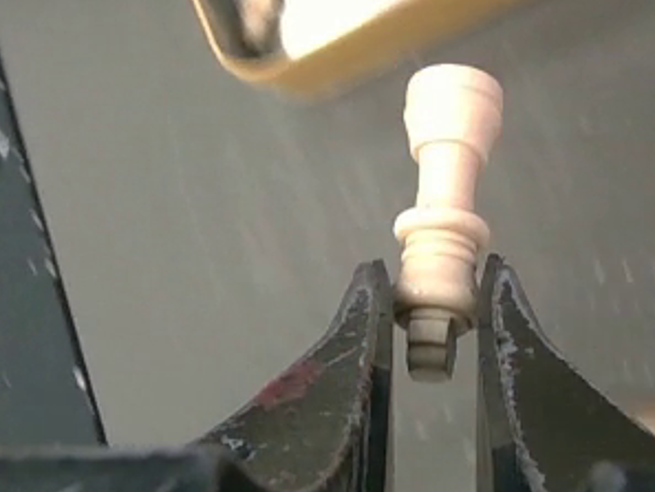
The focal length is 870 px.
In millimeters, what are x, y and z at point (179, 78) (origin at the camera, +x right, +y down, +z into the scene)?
(-68, -78, 412)

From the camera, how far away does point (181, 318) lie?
41.1 cm

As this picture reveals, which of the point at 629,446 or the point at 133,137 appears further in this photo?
the point at 133,137

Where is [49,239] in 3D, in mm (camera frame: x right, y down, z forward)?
(-129, -4, 432)

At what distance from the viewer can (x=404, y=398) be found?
3.57 inches

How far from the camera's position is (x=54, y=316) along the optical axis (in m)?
0.427

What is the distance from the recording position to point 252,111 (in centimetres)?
40.2

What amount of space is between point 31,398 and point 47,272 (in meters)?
0.058

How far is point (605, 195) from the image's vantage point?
35.5 centimetres

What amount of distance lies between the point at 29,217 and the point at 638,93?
11.25 inches

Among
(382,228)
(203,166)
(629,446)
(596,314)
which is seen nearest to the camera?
(629,446)

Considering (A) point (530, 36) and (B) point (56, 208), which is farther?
(B) point (56, 208)

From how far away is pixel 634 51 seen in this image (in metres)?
0.351

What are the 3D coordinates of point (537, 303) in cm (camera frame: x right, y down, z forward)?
(8.9, 2.5, 36.4)

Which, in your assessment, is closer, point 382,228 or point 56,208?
point 382,228

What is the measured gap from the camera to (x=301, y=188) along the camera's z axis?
395mm

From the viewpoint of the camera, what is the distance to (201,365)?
1.339 feet

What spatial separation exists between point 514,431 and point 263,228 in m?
0.324

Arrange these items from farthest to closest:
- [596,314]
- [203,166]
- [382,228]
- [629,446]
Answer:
[203,166]
[382,228]
[596,314]
[629,446]

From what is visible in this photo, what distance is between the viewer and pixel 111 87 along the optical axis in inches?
16.64

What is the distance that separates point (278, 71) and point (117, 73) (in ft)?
0.370

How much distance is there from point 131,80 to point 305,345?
149mm

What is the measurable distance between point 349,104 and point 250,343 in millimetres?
115
